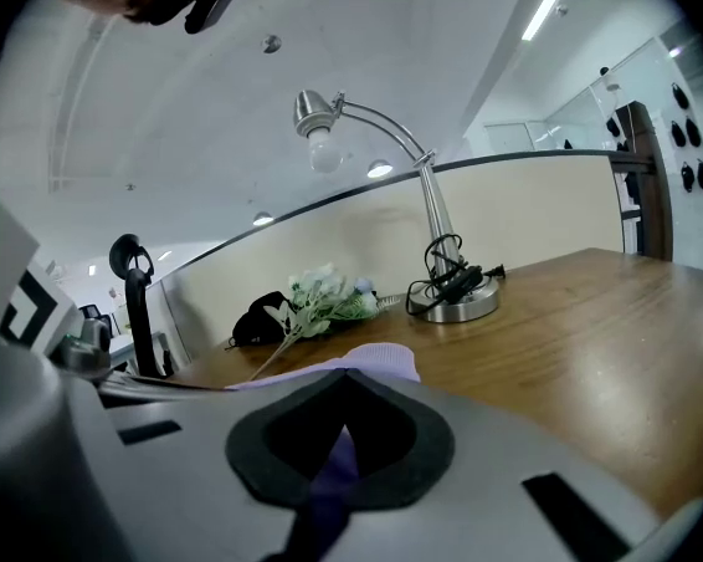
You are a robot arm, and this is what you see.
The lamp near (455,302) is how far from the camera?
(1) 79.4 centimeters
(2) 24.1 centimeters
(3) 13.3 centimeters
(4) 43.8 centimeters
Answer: 2
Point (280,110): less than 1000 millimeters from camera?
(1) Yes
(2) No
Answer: 2
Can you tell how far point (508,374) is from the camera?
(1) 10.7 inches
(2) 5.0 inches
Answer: 2
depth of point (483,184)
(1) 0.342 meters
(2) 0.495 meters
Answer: 1
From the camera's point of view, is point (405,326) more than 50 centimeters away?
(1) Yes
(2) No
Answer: 2
